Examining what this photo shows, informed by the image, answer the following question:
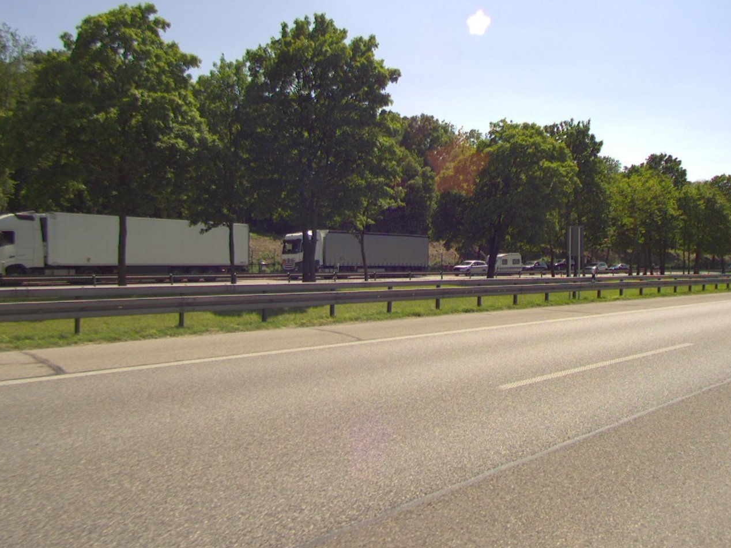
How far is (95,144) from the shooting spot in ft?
54.1

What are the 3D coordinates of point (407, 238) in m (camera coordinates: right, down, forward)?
(4.09, -3.30, 54.59)

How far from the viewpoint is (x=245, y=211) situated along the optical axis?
78.0ft

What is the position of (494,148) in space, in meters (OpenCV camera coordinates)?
(7.84, -7.29, 34.35)

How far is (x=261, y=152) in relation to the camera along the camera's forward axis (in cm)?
2311

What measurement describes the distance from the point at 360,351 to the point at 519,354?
8.33 feet

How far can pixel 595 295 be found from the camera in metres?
23.3

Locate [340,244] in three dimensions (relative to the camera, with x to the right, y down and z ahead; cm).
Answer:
(-208, -246, 4845)

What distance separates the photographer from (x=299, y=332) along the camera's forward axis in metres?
11.8

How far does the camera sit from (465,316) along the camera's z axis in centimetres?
1515

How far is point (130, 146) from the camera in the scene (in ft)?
56.5

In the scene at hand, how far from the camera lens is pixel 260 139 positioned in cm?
2316

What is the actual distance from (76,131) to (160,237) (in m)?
20.7

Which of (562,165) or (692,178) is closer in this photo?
(562,165)

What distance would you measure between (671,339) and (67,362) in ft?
34.3

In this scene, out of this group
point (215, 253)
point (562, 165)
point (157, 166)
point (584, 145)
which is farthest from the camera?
point (584, 145)

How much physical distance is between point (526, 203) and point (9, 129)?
28.1m

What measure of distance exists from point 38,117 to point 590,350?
15165 millimetres

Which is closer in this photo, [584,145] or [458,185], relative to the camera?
[458,185]

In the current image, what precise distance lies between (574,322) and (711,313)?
552 centimetres

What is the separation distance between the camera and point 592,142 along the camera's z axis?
42.8 meters

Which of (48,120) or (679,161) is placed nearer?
(48,120)

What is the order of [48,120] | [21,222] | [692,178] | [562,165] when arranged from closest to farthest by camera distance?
[48,120] → [21,222] → [562,165] → [692,178]
